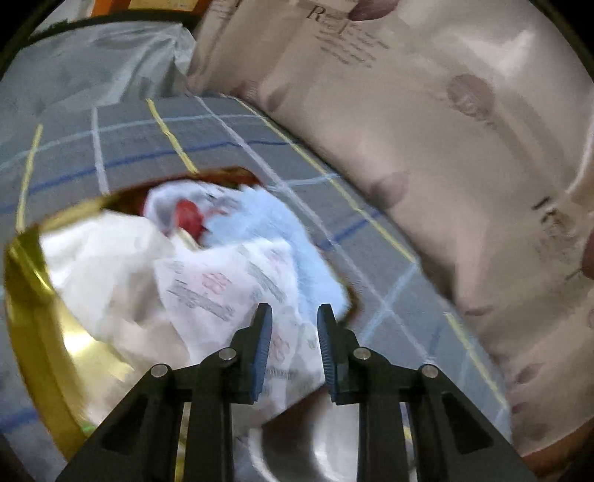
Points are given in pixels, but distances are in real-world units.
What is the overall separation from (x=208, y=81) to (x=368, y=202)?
0.466 m

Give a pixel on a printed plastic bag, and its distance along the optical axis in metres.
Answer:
[229, 281], 0.109 metres

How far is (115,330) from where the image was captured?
0.243 feet

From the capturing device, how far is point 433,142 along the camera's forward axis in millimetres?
274

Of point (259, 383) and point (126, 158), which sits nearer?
point (259, 383)

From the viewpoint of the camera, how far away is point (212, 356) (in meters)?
0.070

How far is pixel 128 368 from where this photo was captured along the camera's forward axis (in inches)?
2.83

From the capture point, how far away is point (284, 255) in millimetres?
135

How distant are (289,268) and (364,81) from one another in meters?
0.346

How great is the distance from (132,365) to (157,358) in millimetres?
13

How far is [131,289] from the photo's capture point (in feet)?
0.285

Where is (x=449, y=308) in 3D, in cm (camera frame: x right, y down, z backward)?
(26.4, 9.7, -32.1)

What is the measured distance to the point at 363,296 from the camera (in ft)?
0.831

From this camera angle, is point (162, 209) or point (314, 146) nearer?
point (162, 209)

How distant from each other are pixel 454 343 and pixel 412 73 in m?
0.434

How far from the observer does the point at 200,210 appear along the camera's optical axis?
0.572 ft

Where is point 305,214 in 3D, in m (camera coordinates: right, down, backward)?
(0.012, -0.047, -0.287)

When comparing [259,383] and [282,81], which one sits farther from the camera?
[282,81]
